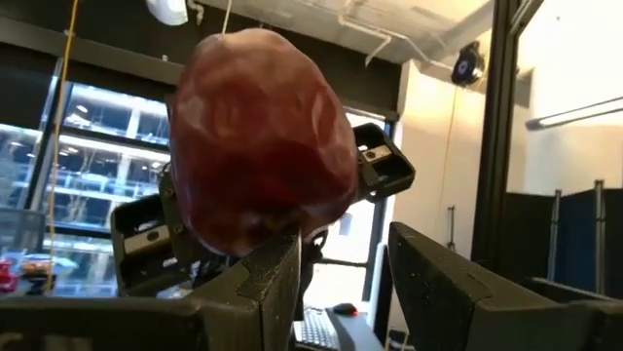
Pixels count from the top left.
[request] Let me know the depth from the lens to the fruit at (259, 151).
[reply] Along the camera's viewing axis, the fruit at (259, 151) is 0.09 meters out.
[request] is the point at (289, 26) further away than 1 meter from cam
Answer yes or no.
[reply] Yes
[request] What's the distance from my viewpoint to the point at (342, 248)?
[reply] The camera is separated from the point at (342, 248) by 3.42 meters.
